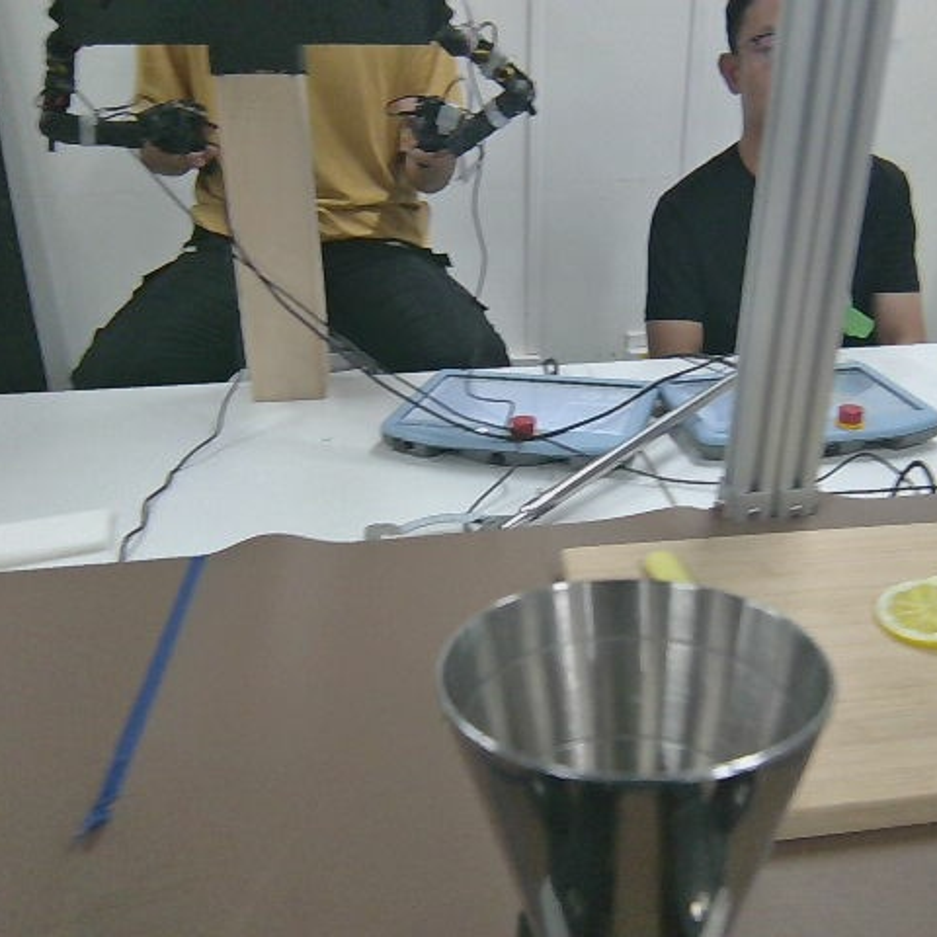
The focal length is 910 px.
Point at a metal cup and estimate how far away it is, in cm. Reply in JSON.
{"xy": [637, 721], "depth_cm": 13.9}
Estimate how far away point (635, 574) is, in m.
0.55
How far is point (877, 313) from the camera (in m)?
1.54
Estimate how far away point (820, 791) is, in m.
0.39
